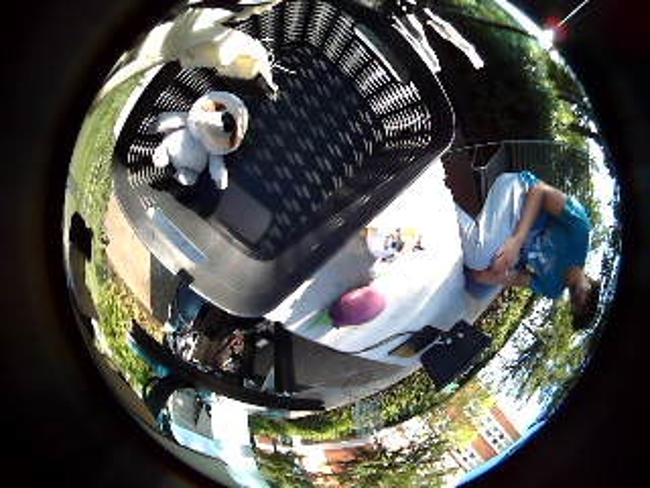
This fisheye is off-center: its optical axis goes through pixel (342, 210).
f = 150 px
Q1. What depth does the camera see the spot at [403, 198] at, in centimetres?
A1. Maybe 31.9 cm.

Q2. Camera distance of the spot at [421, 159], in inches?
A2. It's 6.2 in away.

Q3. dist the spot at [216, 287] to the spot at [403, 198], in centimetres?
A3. Somewhere around 36.0 cm.

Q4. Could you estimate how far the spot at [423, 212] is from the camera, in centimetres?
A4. Roughly 35.0 cm.

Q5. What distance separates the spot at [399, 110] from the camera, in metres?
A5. Approximately 0.191 m.

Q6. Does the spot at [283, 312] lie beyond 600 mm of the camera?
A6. no

